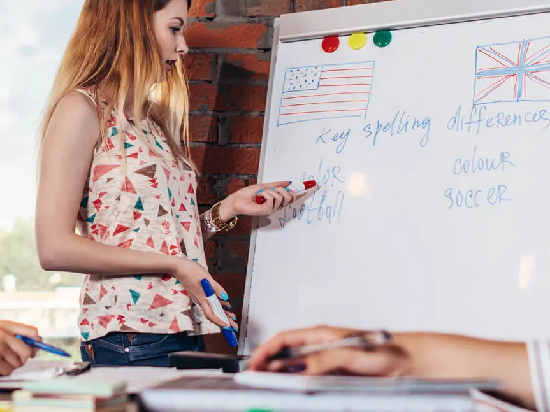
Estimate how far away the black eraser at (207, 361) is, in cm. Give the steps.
Edges: (168, 358), (241, 363)
True span ≈ 9.0 cm
Apparent span = √((241 - 168)² + (363 - 358)²) = 73 px
Focal length ≈ 970 px
Distance = focal length · true span / apparent span = 970 · 9.0 / 73 = 119.6 cm
